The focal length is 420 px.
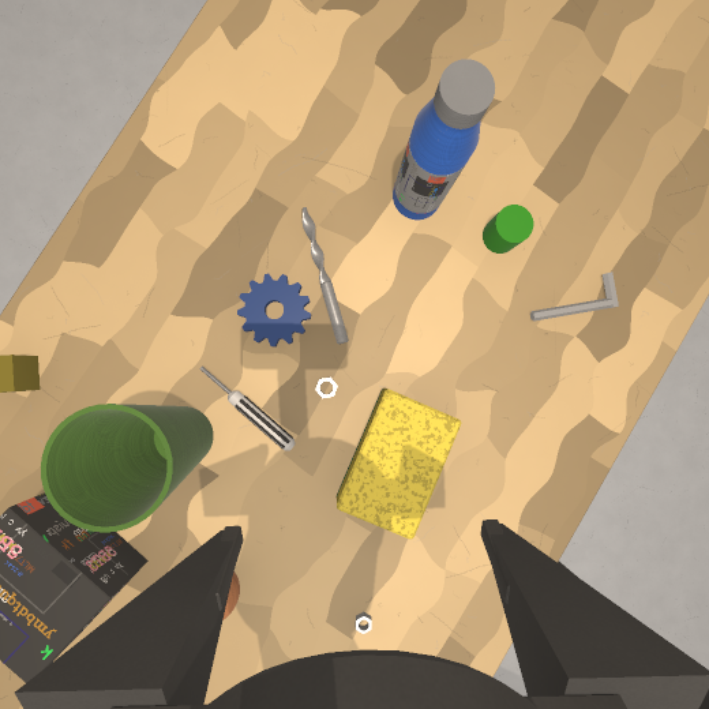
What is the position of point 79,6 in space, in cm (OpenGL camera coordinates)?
(-63.0, 79.6, -98.3)

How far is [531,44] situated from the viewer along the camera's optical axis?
14.60 inches

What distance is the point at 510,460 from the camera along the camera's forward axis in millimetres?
354

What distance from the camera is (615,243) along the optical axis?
367 mm

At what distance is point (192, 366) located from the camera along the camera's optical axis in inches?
13.56

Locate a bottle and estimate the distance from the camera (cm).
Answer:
(443, 138), 24.7 cm

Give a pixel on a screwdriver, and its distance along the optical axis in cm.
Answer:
(255, 415), 33.3 cm

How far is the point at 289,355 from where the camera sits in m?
0.35

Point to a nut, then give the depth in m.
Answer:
(319, 390), 0.340 m

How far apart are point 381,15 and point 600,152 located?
22.4cm

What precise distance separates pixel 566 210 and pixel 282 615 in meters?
0.42

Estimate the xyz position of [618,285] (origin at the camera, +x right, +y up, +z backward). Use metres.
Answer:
(0.230, 0.060, -0.365)

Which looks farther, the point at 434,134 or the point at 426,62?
the point at 426,62

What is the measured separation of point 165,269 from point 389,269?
0.18 metres

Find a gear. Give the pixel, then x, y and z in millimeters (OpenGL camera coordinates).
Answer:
(259, 307), at (-77, 38, -340)

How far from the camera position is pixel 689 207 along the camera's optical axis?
372 mm

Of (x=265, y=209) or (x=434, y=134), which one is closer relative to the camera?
(x=434, y=134)

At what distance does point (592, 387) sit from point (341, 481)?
0.756 feet

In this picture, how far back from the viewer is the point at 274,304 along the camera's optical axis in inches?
13.78

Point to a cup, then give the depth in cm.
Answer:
(120, 461), 28.9 cm

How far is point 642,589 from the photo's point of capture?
98.6 centimetres

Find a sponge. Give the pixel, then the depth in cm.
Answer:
(397, 464), 32.0 cm
